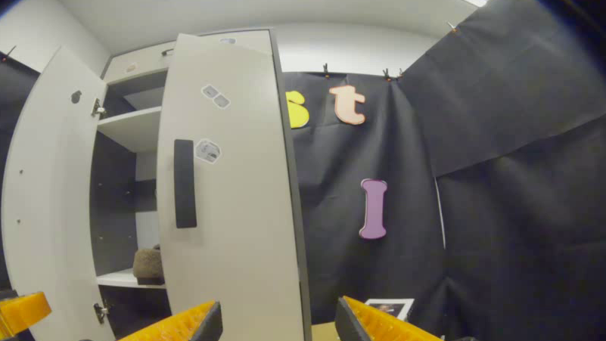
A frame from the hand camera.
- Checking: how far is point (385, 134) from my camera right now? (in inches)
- 44.3 inches
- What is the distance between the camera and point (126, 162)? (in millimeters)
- 637 millimeters
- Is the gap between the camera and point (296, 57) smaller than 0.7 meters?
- No
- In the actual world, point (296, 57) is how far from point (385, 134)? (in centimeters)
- 76.7 centimeters
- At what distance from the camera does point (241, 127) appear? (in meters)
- 0.485 meters
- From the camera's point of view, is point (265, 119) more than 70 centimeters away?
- No
